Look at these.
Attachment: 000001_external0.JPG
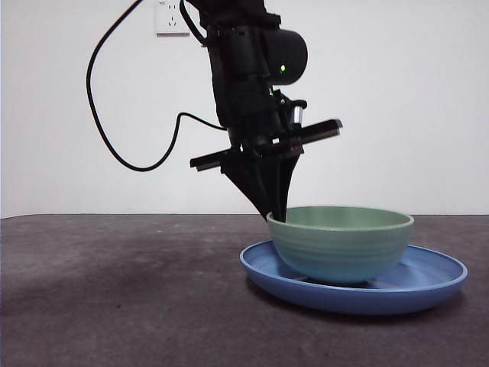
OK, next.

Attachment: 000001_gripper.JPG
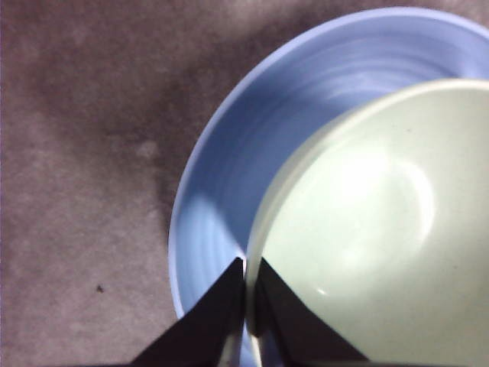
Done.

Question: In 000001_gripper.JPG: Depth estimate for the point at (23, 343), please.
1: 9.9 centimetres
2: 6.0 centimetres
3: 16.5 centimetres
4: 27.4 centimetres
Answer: 3: 16.5 centimetres

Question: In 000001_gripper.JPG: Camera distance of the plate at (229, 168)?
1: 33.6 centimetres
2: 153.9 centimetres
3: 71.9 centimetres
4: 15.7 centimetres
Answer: 4: 15.7 centimetres

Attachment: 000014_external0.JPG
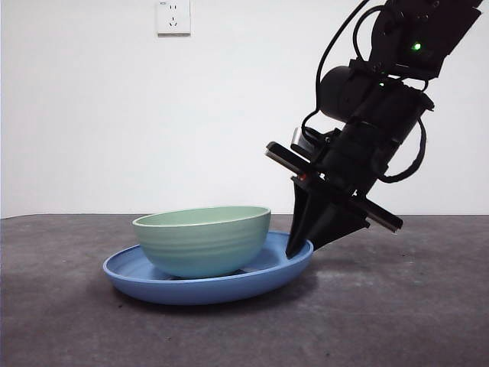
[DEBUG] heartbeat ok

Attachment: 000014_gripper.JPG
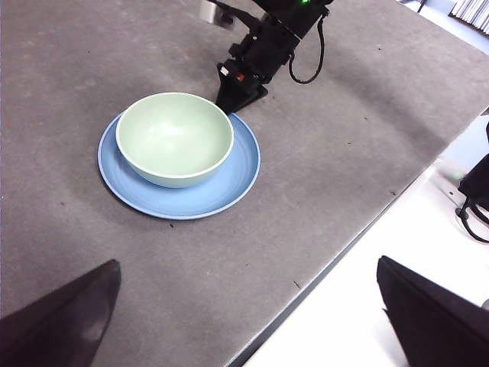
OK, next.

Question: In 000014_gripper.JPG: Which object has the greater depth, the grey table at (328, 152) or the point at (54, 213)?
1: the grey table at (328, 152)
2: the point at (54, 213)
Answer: 1: the grey table at (328, 152)

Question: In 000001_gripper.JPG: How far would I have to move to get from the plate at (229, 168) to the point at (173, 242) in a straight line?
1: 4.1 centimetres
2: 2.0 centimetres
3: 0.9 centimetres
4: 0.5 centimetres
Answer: 1: 4.1 centimetres

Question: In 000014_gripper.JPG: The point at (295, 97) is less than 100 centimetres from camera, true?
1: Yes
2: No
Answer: 1: Yes

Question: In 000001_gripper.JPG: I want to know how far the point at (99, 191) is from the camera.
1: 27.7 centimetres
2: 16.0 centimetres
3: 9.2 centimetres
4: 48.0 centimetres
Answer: 2: 16.0 centimetres

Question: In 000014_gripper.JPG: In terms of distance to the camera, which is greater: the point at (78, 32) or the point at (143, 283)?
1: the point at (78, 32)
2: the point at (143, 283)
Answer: 1: the point at (78, 32)

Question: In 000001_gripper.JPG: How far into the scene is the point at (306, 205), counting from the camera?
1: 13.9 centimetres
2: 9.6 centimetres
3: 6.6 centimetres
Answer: 1: 13.9 centimetres

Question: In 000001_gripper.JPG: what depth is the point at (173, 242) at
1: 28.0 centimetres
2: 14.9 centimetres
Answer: 2: 14.9 centimetres

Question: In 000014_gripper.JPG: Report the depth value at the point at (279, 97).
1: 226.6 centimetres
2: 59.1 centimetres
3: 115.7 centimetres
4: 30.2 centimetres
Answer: 2: 59.1 centimetres

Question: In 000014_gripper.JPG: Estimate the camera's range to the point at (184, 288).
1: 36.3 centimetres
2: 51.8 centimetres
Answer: 1: 36.3 centimetres

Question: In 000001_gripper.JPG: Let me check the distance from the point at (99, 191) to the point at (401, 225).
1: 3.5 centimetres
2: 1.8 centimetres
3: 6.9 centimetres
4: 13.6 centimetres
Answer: 4: 13.6 centimetres

